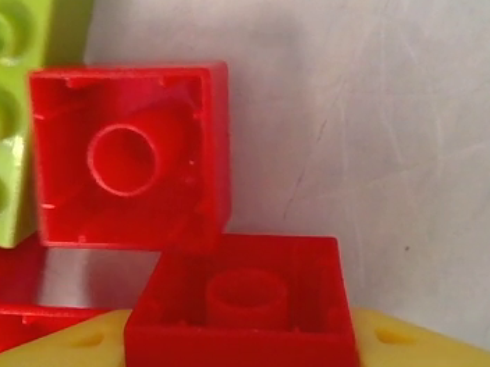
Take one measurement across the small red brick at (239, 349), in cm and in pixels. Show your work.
Physical span: about 3.1 cm
Edges: (125, 349), (357, 349)
Span in the image = 357 - 125 = 232 px
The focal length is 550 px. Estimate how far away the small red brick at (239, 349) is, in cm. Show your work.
Distance = focal length * physical span / span in the image = 550 * 3.1 / 232 = 7.3 cm
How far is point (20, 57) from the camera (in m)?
0.096
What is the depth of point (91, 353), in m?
0.074
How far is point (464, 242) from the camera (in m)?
0.110
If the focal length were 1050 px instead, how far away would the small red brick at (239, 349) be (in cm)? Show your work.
Distance = focal length * physical span / span in the image = 1050 * 3.1 / 232 = 14.0 cm
